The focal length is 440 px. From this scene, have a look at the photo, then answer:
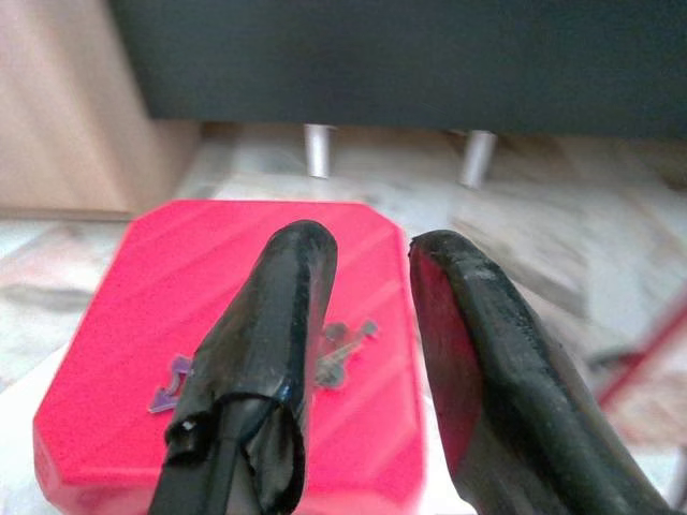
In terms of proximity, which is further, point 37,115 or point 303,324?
point 37,115

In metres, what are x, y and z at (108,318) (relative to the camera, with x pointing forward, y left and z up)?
(0.327, 0.177, -0.047)

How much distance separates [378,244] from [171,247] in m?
0.180

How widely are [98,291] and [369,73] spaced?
69.0 centimetres

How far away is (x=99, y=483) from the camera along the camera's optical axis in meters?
0.247

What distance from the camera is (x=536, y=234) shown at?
103.0 cm

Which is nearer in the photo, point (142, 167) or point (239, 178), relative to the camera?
point (142, 167)

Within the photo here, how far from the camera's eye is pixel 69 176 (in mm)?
870

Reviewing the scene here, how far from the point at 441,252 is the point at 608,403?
0.466 m

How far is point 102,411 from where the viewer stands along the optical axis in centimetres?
27.6

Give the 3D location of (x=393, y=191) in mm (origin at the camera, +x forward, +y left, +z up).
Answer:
(1137, -131, 167)

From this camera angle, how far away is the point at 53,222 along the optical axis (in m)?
1.044

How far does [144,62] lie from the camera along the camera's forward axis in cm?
85.9

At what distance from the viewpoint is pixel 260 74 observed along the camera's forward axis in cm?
86.8

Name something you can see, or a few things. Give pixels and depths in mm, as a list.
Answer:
- keys (330,374): 282 mm
- red stool (184,291): 344 mm

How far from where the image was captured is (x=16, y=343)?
82.1cm

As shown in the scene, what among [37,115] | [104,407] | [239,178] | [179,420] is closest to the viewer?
[179,420]

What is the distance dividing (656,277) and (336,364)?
948 millimetres
